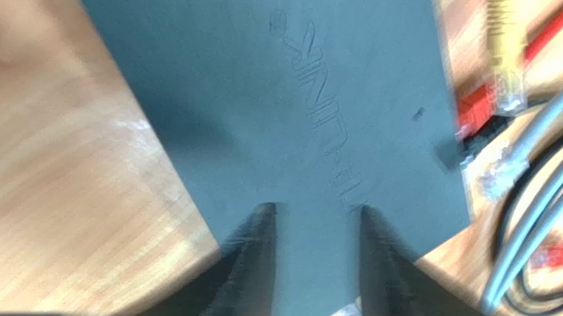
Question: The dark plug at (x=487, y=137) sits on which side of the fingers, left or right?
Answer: right

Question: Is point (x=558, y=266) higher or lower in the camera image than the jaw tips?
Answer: lower

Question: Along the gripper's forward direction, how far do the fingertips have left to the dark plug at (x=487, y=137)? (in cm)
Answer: about 7.6 centimetres

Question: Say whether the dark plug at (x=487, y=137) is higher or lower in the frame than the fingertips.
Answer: higher

